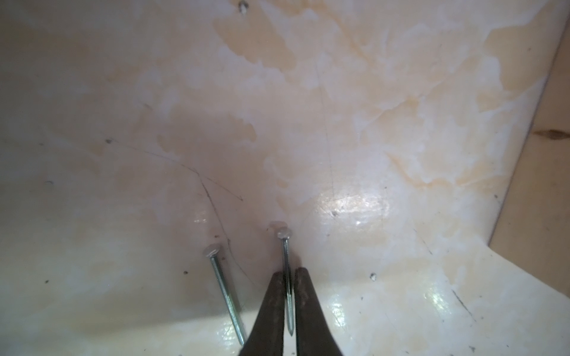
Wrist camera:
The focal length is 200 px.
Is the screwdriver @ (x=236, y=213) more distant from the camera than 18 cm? Screwdriver not found.
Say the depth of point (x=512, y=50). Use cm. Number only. 8.2
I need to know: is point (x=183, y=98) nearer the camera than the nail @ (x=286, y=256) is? Yes.
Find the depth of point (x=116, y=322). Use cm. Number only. 9.1
